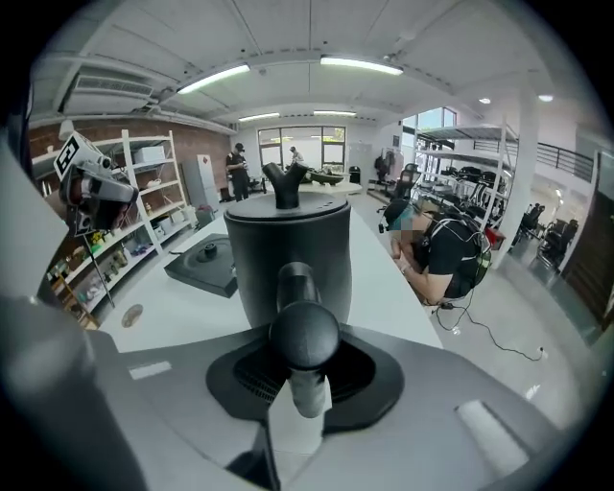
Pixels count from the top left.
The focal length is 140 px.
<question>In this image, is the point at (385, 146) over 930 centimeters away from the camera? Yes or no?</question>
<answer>no</answer>
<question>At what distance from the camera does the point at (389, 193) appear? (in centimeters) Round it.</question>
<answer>approx. 255 centimeters</answer>
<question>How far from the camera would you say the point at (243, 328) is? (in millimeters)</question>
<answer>approx. 172 millimeters</answer>
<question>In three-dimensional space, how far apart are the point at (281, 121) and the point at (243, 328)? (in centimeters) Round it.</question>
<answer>approx. 617 centimeters</answer>
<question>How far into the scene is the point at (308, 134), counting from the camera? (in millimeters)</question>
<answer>approx. 4418 millimeters</answer>
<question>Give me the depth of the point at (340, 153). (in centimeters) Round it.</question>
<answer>approx. 481 centimeters</answer>
